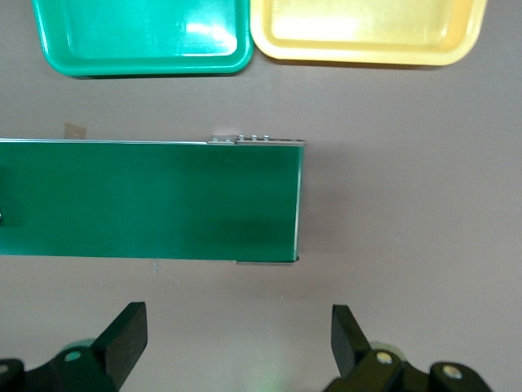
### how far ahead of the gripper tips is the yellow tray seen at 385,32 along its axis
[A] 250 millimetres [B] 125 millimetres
A

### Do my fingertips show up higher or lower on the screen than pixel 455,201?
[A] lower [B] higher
A

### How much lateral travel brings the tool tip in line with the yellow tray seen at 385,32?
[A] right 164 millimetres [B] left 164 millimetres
A

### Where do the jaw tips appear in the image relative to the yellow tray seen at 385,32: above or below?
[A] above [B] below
B

